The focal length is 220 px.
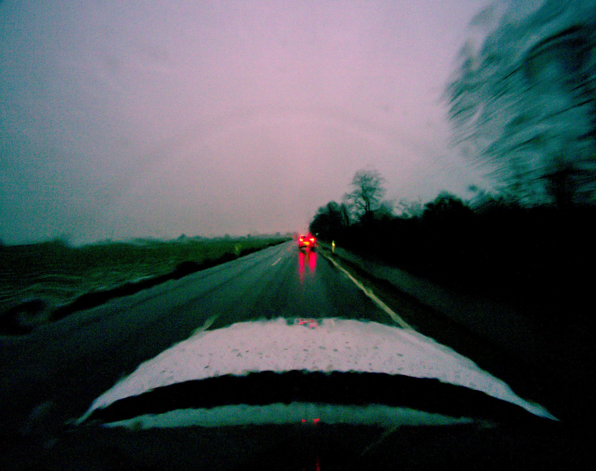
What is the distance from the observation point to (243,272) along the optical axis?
959cm

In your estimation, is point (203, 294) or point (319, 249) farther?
point (319, 249)

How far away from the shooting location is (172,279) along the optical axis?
377 inches

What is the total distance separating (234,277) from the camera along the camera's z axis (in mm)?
8594

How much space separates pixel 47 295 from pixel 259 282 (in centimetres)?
1134

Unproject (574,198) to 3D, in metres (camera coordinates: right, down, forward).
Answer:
(6.69, -0.86, 5.48)

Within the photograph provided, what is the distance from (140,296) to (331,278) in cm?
606

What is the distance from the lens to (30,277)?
693 inches

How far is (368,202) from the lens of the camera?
124 feet

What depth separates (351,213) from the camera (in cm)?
3856

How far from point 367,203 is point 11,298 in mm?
39307

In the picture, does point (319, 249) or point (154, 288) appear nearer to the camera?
point (154, 288)

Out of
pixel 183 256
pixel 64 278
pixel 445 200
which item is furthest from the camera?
pixel 445 200

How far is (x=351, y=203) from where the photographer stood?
40017 millimetres

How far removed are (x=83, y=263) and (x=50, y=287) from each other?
20556 mm

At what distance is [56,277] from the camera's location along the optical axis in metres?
16.6

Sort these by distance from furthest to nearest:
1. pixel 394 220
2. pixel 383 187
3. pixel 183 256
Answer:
pixel 394 220 → pixel 383 187 → pixel 183 256

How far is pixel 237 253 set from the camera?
65.0 feet

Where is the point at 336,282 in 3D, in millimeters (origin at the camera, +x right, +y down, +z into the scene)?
(1108, 1515, 7141)

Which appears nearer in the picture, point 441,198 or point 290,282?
point 290,282

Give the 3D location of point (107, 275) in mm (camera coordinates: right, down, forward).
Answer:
(-14678, 3077, 16816)

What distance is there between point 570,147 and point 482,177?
10.6ft

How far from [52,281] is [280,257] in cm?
1520
